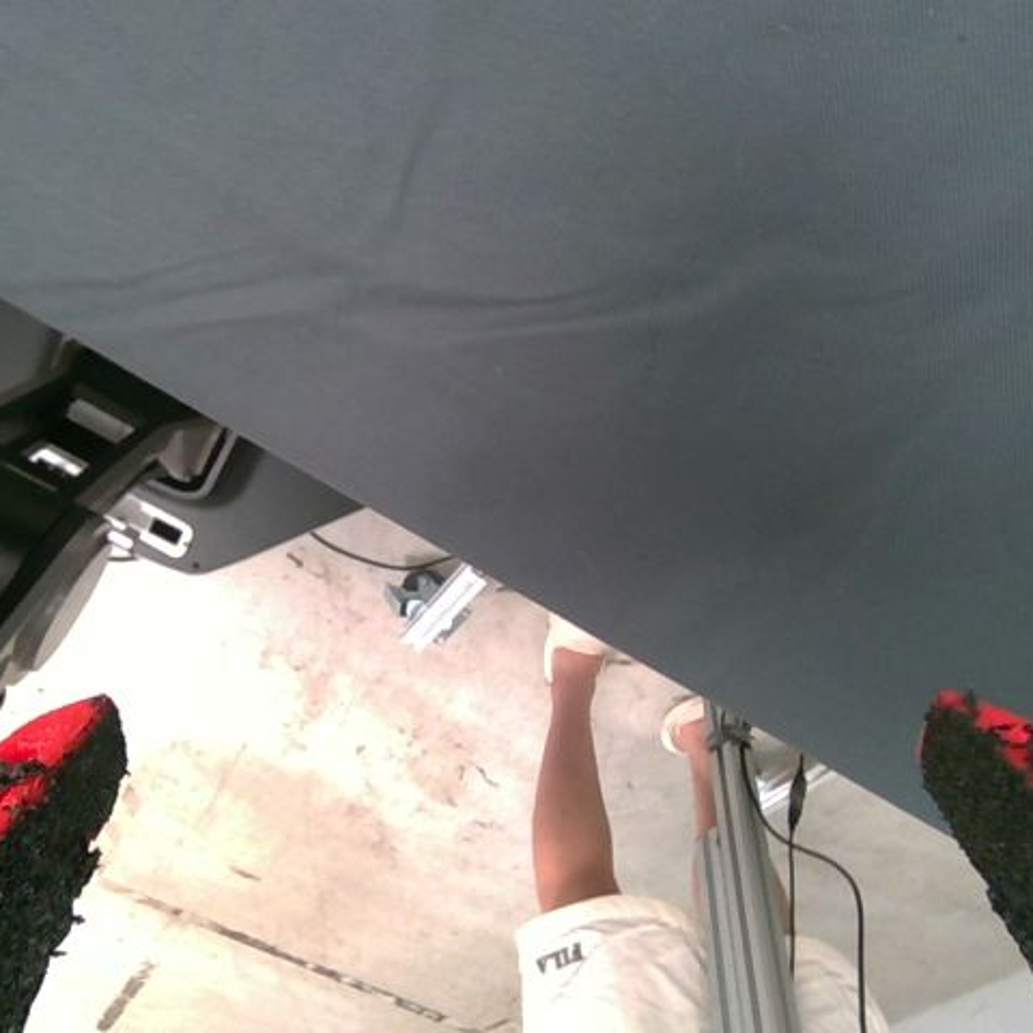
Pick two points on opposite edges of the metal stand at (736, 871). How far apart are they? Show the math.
True size ≈ 7.9 cm
Edge pixels: (703, 875), (771, 867)
Size in the image = √((771 − 703)² + (875 − 867)²) = 68 px
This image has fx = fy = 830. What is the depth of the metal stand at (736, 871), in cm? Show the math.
Depth = focal length × true size ÷ size in the image = 830 × 7.9 ÷ 68 = 96.4 cm
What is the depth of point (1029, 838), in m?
0.077
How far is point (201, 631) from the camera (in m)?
1.590
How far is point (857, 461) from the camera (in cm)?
23.2
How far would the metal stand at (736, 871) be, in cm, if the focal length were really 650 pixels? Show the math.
Depth = focal length × true size ÷ size in the image = 650 × 7.9 ÷ 68 = 75.5 cm
